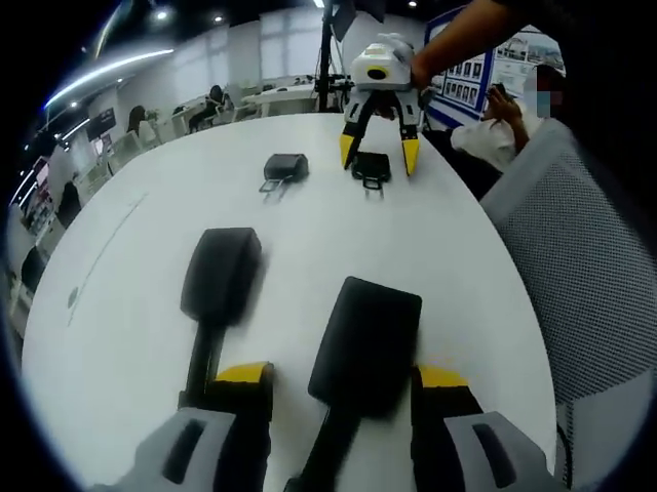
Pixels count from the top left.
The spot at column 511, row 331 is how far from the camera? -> 13.3 centimetres
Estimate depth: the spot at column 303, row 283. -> 16.1 centimetres
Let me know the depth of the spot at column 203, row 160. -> 33.2 centimetres
